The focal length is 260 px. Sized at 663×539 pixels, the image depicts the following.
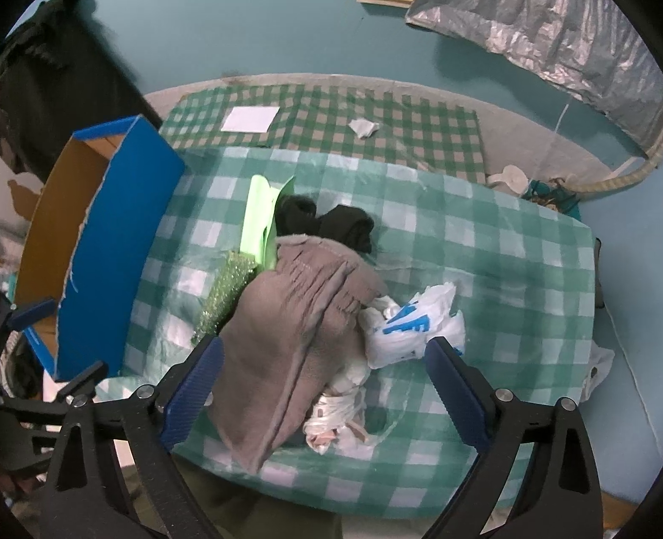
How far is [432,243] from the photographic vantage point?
25.3 centimetres

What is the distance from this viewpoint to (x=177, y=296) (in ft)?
0.848

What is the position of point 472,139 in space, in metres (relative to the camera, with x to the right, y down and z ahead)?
(0.428, -0.387, 0.633)

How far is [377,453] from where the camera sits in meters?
0.208

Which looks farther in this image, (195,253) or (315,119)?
(315,119)

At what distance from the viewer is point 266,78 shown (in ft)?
2.370

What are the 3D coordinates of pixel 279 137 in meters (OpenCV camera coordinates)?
(-0.149, -0.384, 0.682)

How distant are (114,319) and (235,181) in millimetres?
228

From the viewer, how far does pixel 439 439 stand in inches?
8.08

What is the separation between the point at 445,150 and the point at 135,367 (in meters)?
0.845

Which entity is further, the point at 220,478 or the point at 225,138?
the point at 225,138

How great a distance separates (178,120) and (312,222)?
960mm

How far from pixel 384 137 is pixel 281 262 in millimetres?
644

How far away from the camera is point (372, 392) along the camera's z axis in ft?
0.735

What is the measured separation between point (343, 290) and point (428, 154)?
651 millimetres

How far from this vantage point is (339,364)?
175 millimetres

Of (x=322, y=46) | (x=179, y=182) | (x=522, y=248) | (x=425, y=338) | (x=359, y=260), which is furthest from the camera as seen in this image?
(x=322, y=46)

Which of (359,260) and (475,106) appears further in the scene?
(475,106)

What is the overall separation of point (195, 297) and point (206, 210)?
0.104 meters

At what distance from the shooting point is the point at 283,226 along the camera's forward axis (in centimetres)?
22.0

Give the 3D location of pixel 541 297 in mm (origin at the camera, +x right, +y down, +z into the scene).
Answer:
(241, 32, 227)

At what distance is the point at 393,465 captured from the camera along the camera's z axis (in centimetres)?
20.2

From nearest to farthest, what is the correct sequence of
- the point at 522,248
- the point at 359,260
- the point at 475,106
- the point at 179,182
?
the point at 359,260, the point at 522,248, the point at 179,182, the point at 475,106
